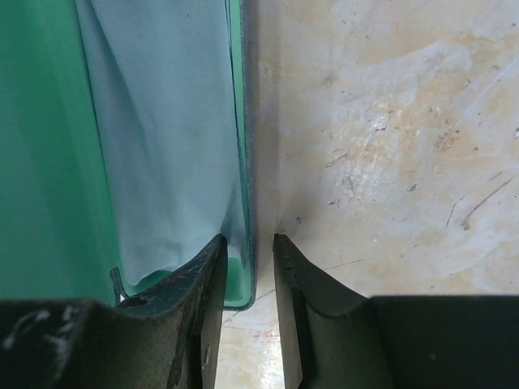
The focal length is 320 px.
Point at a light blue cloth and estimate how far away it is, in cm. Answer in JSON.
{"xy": [159, 56], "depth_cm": 12.1}
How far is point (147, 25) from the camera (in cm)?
11.7
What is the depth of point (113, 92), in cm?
12.5
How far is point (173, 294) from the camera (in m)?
0.078
